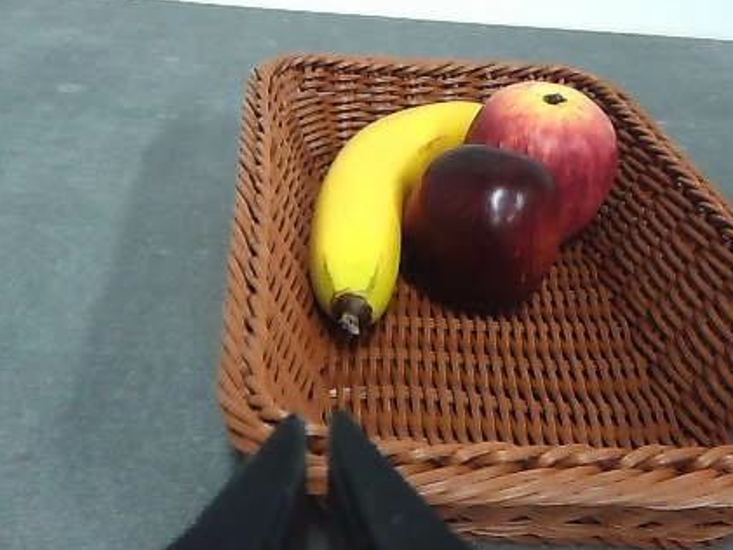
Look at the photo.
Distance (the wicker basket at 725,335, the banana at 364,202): 14 cm
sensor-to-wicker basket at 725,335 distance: 29 cm
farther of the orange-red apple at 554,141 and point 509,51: point 509,51
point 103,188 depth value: 41 cm
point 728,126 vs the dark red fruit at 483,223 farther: point 728,126
